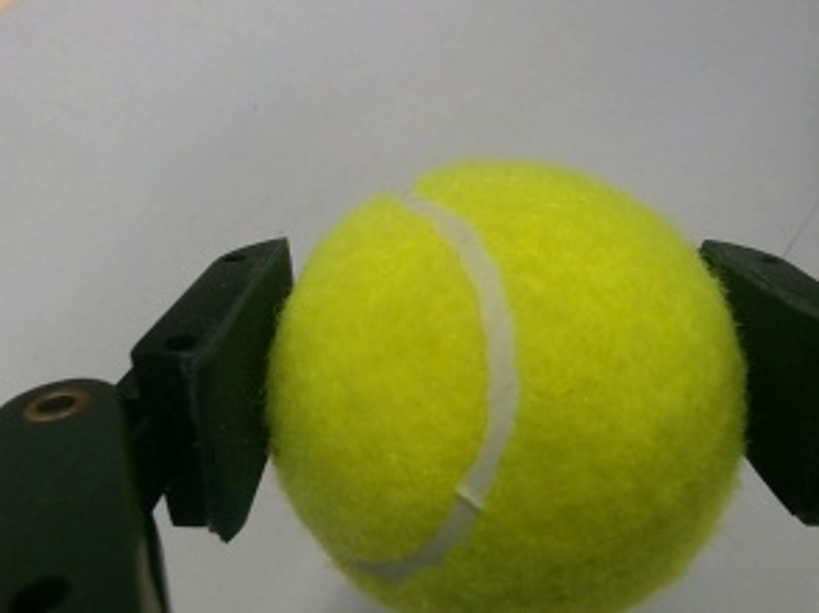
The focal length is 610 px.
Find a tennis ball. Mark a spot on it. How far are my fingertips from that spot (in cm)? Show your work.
Where the fingertips would meet: at (480, 308), depth ≈ 10.8 cm
Tennis ball: at (508, 369), depth ≈ 7.4 cm
Ahead = object depth - fingertip depth = 7.4 - 10.8 = -3.4 cm
Right of the fingertips ≈ 0.2 cm
Down from the fingertips ≈ 0.9 cm
Distance = √(ahead² + right² + down²) = √((-3.4)² + 0.2² + 0.9²) = 3.5 cm
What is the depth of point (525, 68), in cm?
24.0
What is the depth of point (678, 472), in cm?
7.6
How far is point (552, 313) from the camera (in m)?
0.075
